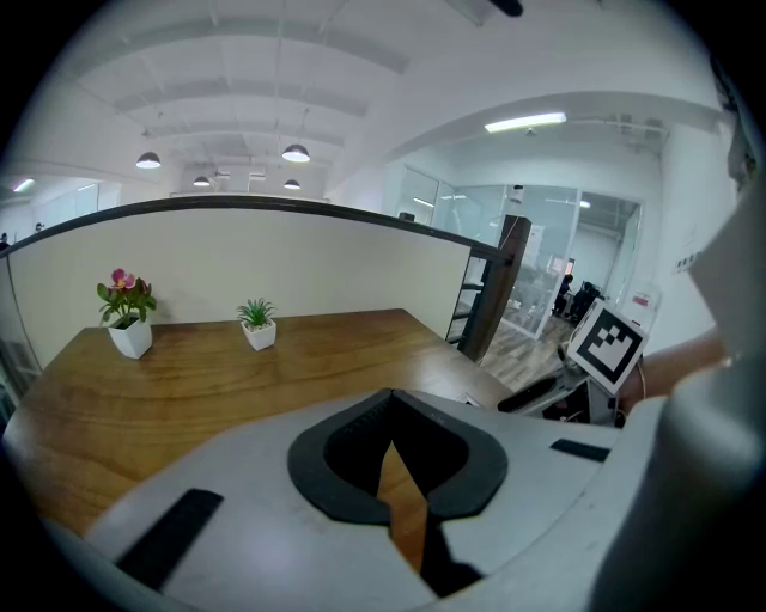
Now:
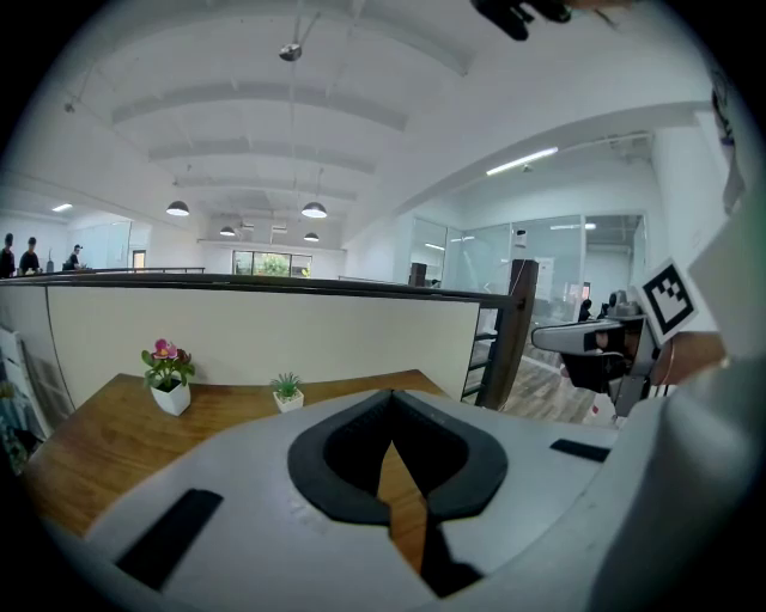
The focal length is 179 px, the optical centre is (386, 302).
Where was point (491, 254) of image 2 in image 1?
[481, 215]
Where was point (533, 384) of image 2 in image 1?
[508, 344]
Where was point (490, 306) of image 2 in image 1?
[479, 255]
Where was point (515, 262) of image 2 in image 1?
[507, 217]
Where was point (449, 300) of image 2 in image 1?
[440, 238]
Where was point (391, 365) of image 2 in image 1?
[375, 301]
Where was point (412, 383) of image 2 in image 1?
[397, 322]
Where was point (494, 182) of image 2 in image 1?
[494, 141]
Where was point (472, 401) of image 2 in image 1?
[451, 352]
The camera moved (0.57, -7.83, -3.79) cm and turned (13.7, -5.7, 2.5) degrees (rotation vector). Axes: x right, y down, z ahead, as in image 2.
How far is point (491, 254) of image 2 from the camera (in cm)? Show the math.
Match in image 1: (481, 215)
Lens distortion: too large to triangulate
Depth ≈ 309.2 cm
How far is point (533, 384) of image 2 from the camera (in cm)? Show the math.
Match in image 1: (508, 344)
Lens distortion: too large to triangulate
Depth ≈ 169.0 cm
